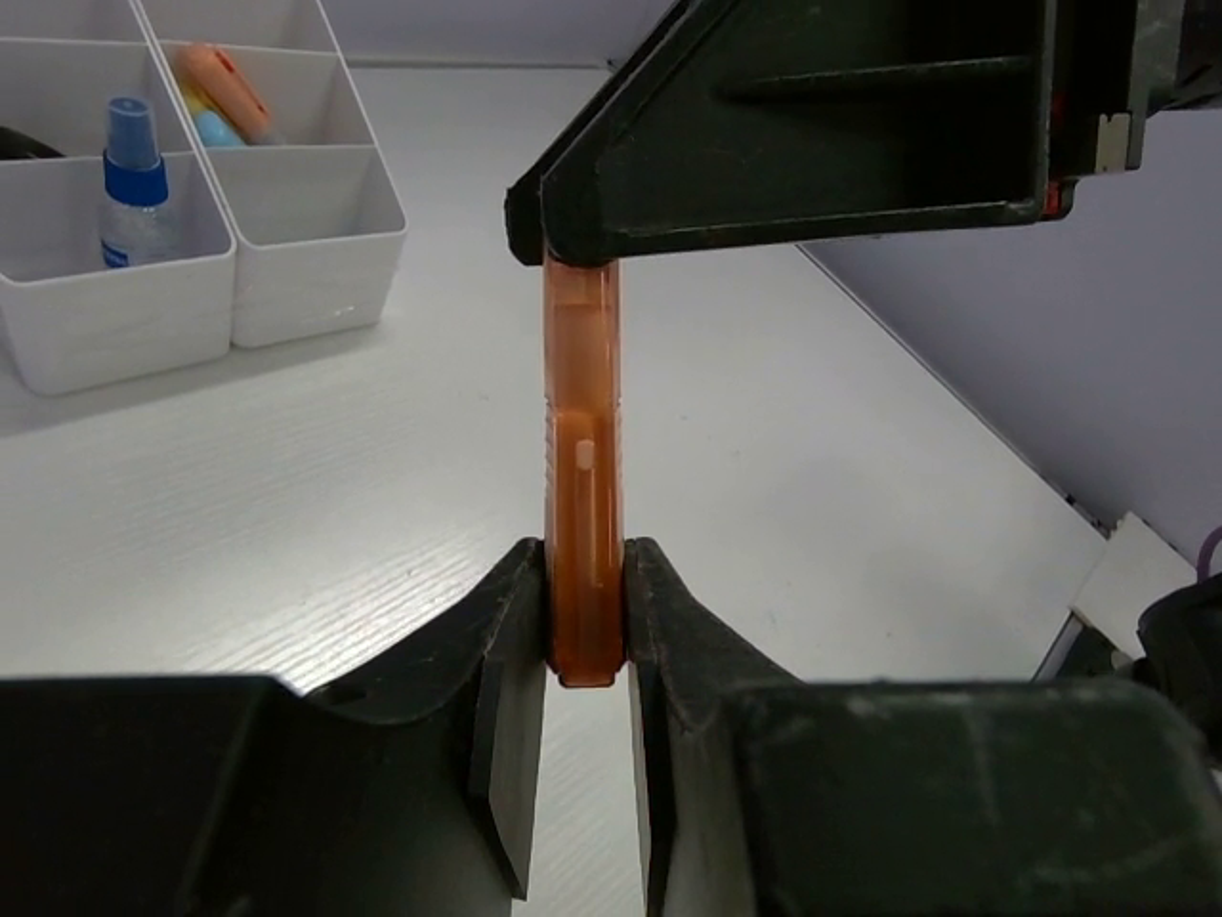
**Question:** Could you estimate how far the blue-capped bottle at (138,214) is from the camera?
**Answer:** roughly 0.31 metres

